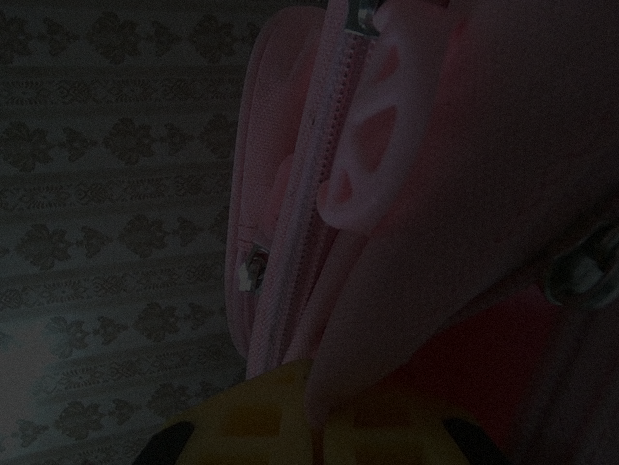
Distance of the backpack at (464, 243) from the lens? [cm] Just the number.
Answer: 6.1
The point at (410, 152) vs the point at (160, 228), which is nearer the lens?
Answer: point at (410, 152)
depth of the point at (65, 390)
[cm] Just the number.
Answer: 57.6
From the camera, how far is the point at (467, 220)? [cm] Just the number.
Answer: 6.0
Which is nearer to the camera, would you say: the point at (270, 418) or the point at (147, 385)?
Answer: point at (270, 418)
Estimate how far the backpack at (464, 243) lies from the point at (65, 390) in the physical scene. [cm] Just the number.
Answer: 69.9
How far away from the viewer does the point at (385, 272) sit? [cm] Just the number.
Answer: 6.4
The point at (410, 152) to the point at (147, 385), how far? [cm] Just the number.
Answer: 67.0
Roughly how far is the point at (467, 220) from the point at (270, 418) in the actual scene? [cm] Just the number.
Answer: 5.0
